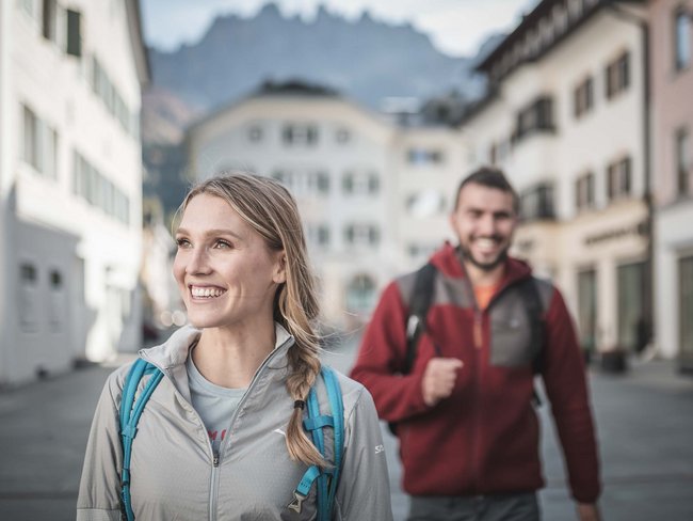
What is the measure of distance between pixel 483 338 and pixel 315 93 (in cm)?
5377

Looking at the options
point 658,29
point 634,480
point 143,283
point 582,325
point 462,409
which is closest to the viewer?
point 462,409

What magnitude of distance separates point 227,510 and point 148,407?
1.04 feet

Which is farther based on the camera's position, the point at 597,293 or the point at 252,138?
the point at 252,138

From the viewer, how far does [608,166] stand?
29625 millimetres

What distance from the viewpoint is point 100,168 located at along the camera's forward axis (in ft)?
94.8

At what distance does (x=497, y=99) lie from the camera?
39.7 m

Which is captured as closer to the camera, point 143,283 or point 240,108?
point 143,283

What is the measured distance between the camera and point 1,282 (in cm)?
1766

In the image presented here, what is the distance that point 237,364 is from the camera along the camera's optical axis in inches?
94.0

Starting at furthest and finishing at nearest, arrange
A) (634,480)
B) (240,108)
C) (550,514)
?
1. (240,108)
2. (634,480)
3. (550,514)

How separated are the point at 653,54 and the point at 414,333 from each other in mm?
24886

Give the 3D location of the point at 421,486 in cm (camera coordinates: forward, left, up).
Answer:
(350, -28, -84)

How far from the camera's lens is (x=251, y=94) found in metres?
54.8

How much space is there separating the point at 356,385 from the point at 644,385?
54.7 ft

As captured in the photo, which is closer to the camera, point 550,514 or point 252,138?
point 550,514

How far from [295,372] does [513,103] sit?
1431 inches

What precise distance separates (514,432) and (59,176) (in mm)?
20850

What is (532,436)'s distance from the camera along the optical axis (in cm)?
359

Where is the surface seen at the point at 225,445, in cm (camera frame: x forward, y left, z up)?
(223, 29, -44)

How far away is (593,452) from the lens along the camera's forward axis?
12.2 feet

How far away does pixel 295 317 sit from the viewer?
246 centimetres

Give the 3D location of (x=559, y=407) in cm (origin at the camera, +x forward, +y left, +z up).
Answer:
(374, -84, -58)
